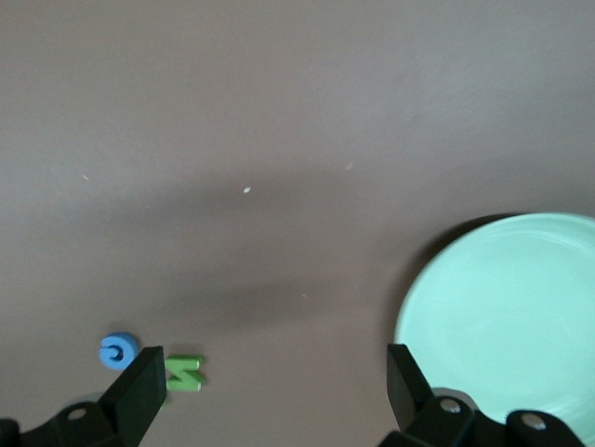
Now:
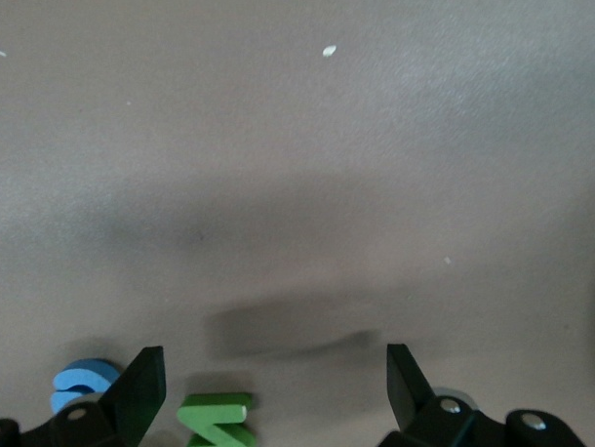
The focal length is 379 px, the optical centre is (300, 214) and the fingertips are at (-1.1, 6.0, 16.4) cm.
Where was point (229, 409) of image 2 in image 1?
[190, 362]
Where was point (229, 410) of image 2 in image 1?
[190, 363]
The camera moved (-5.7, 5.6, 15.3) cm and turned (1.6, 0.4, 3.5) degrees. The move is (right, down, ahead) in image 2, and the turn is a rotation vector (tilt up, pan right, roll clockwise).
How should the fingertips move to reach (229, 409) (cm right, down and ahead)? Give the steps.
Match in image 1: (190, 362)
Lens distortion: small, but there's too little parallax to triangulate reliably
Depth by eye ~ 16.7 cm
Right of the camera = (x - centre x) * depth / focal length = (229 - 300) * 16.7 / 379 = -3.1 cm
Down from the camera = (y - centre y) * depth / focal length = (409 - 214) * 16.7 / 379 = 8.6 cm
From the fingertips = (right, down, depth) - fingertips = (-3.1, 8.6, 16.7) - (-1.1, 6.0, 16.4) = (-2.0, 2.6, 0.3) cm
Between the fingers? no
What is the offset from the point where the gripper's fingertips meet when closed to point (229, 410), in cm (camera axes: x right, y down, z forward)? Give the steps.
Match in image 1: (190, 363)
Lens distortion: small, but there's too little parallax to triangulate reliably
Depth by eye ~ 16.7 cm
Right of the camera = (x - centre x) * depth / focal length = (229 - 300) * 16.7 / 379 = -3.1 cm
Down from the camera = (y - centre y) * depth / focal length = (410 - 214) * 16.7 / 379 = 8.6 cm
From the fingertips = (right, down, depth) - fingertips = (-3.1, 8.6, 16.7) - (-1.1, 6.0, 16.4) = (-2.0, 2.6, 0.3) cm
Between the fingers? no
